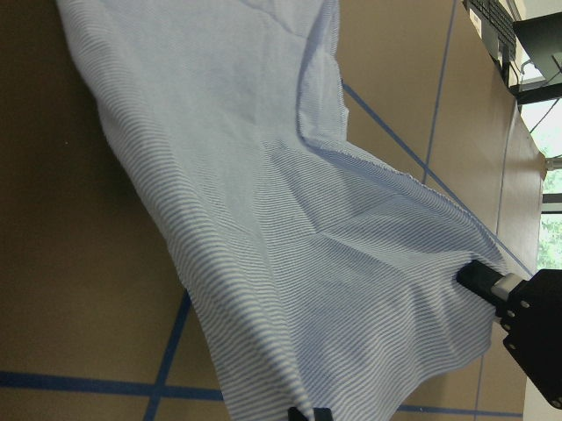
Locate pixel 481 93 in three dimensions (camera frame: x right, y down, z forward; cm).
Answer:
(46.7, -27.9, 95.2)

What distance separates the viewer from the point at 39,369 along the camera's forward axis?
292 mm

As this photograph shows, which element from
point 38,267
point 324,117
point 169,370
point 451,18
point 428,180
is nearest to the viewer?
point 38,267

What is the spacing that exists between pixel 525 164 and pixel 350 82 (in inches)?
35.66

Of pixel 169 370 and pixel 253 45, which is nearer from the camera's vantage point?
pixel 169 370

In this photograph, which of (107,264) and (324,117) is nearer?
(107,264)

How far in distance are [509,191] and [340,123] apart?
0.833 metres

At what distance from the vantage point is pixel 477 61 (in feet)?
3.060

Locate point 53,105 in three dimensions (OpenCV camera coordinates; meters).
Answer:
(-0.168, -0.079, 0.300)

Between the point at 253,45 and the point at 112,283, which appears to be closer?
the point at 112,283

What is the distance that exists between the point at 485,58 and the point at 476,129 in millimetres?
187

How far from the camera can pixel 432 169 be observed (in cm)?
76.7

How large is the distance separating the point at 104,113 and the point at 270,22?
24.1 cm

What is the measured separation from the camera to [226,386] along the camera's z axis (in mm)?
176

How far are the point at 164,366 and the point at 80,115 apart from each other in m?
0.223

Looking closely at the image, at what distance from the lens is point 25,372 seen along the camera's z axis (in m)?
0.286

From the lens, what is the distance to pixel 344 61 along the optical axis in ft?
1.849

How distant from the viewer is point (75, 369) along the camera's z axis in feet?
1.014

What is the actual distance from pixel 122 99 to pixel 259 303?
14.4 cm

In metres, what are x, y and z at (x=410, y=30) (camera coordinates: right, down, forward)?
(0.223, -0.316, 0.705)

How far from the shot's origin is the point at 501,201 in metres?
1.061

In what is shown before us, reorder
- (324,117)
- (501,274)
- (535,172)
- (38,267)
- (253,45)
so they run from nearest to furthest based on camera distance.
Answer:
(38,267)
(501,274)
(253,45)
(324,117)
(535,172)

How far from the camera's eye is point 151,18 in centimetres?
32.0
